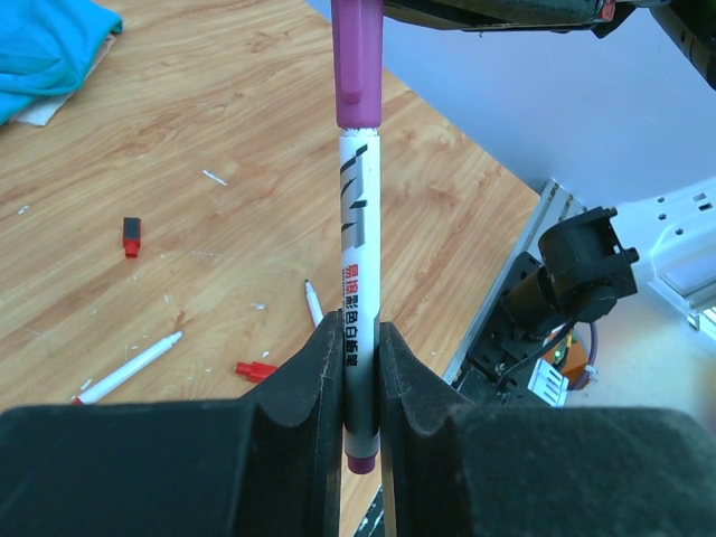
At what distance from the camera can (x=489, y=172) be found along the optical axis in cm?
64.3

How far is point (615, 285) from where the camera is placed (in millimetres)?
376

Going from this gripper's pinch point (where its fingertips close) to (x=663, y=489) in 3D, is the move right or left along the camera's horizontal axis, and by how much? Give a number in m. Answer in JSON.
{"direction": "right", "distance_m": 0.022}

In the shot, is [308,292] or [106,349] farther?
[308,292]

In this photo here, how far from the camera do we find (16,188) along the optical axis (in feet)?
1.119

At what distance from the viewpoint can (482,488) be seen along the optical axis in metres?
0.031

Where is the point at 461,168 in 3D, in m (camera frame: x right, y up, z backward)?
(0.137, 0.148, -0.619)

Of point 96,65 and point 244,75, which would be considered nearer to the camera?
point 96,65

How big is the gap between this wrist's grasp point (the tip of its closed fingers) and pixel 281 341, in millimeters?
233

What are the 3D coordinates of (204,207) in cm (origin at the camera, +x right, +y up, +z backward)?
(-14.9, 6.0, -40.5)

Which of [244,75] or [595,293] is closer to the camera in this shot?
[595,293]

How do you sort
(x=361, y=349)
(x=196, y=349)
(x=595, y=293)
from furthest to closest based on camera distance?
(x=595, y=293)
(x=196, y=349)
(x=361, y=349)

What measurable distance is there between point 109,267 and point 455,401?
0.339 meters

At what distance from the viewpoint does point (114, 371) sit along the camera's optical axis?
0.298 meters

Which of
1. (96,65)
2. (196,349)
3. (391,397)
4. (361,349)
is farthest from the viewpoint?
(96,65)

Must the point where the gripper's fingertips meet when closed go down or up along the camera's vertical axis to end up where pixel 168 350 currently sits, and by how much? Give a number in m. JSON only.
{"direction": "down", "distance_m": 0.040}

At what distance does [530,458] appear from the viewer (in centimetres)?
3.2

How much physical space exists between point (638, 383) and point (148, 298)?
555 millimetres

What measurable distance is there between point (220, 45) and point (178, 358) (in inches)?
16.08

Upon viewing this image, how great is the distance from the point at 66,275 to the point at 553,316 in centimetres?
42.9

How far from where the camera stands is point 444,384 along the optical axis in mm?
90

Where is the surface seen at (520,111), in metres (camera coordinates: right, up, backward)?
(0.237, 0.246, -0.661)

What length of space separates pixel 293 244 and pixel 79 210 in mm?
181

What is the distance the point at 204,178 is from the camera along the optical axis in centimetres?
42.2

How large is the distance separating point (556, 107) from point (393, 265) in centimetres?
38.3

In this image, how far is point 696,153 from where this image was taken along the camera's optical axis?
59.3 centimetres

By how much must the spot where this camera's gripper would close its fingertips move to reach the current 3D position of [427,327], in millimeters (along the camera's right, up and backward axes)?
(64, -37, -293)
